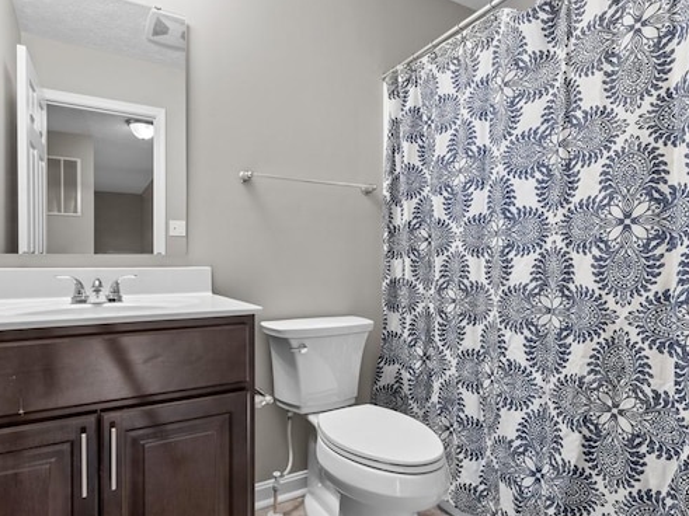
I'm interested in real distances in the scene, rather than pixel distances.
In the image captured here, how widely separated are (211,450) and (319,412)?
2.10 ft

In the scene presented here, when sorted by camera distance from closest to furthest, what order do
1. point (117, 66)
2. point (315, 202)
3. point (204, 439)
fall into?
point (204, 439)
point (117, 66)
point (315, 202)

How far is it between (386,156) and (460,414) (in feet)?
3.97

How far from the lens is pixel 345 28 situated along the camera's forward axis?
2.03 meters

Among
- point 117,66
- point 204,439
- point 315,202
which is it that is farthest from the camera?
point 315,202

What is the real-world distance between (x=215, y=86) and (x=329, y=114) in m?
0.54

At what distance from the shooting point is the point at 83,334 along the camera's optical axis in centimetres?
96

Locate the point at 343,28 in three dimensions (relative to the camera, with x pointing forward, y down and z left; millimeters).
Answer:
(2023, -1076, 14)

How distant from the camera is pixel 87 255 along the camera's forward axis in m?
1.44

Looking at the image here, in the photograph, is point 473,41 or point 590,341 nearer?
point 590,341

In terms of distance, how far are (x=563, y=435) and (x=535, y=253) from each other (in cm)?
56

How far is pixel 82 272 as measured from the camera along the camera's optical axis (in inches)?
55.2

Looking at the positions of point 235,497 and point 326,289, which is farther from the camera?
point 326,289

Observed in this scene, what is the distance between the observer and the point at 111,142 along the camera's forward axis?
150cm

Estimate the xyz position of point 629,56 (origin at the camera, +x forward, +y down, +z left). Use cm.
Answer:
(123, -54, -76)

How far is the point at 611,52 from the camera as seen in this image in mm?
1268

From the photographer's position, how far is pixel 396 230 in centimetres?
206

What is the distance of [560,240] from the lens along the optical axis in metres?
1.36

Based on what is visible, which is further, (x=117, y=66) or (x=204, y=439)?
(x=117, y=66)

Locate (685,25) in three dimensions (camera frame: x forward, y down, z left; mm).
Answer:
(1126, -566, -827)

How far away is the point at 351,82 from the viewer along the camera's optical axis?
2.05 metres

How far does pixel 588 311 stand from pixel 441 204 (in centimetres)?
71

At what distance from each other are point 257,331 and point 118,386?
785 mm
